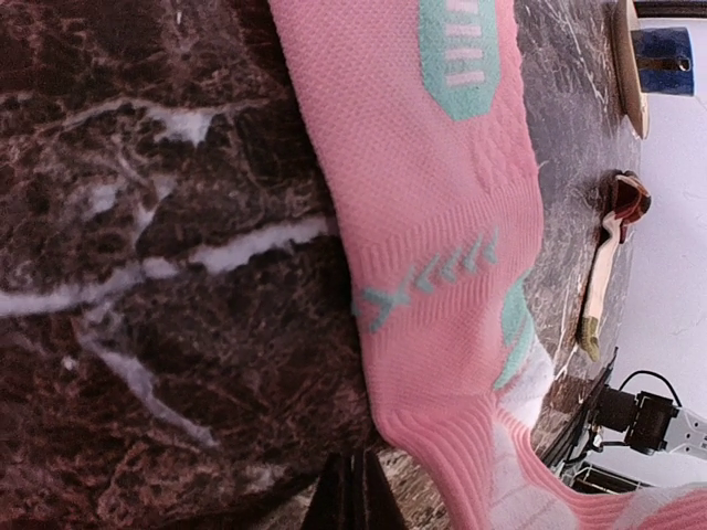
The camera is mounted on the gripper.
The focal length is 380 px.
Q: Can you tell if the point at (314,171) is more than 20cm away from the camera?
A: no
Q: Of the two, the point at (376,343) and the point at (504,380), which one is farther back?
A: the point at (504,380)
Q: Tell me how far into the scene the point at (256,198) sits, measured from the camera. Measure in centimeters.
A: 7.1cm
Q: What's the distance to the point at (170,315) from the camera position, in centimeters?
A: 6.3cm
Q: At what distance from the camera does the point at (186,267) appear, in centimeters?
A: 6.4cm
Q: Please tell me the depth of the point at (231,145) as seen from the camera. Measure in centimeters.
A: 6.5cm
